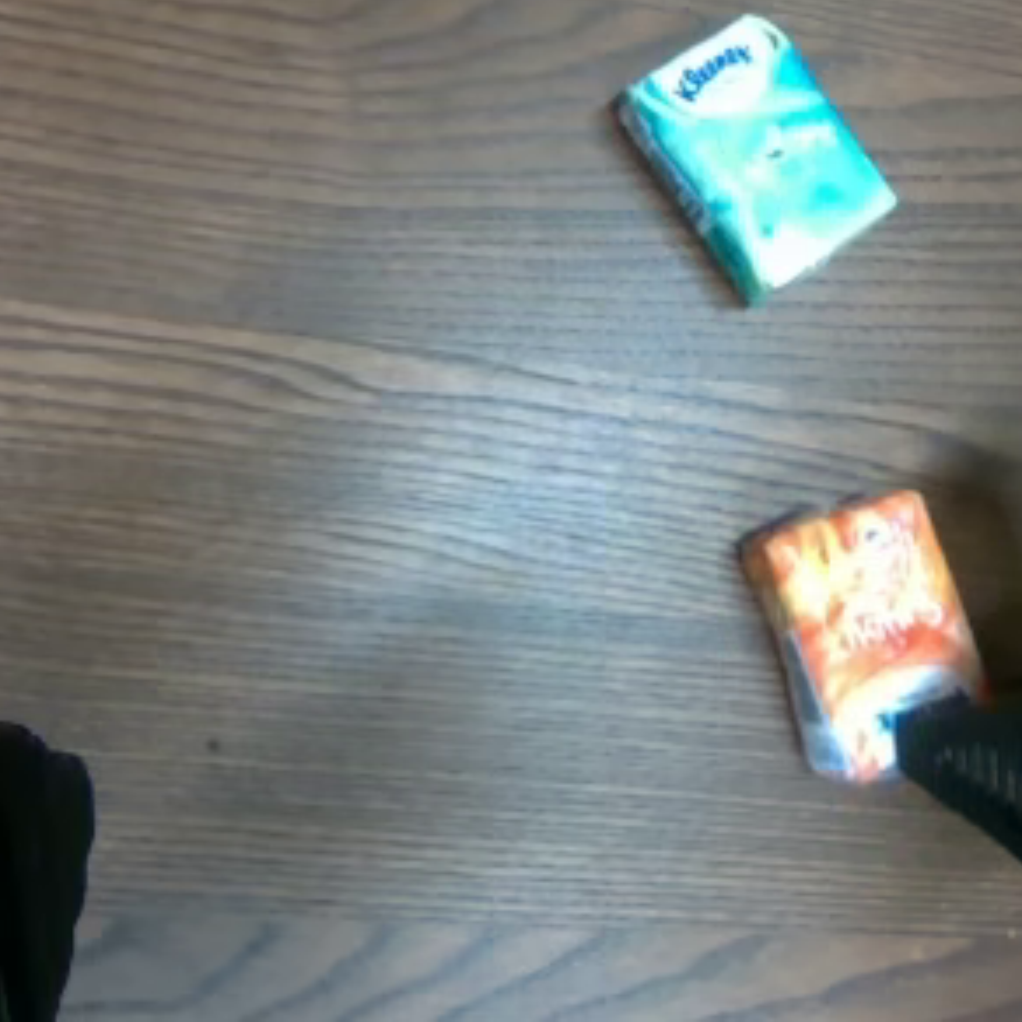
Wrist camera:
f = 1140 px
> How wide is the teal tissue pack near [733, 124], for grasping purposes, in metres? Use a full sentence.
The real width of the teal tissue pack near [733, 124] is roughly 0.056m.
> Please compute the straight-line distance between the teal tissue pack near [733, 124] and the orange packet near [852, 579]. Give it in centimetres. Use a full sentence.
distance from the teal tissue pack near [733, 124] to the orange packet near [852, 579] is roughly 13.8cm
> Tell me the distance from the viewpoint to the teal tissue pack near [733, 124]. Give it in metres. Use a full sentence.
The camera sees the teal tissue pack near [733, 124] at a depth of 0.337m.
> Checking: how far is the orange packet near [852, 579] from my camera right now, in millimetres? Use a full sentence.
The z-distance from the camera to the orange packet near [852, 579] is 328mm.
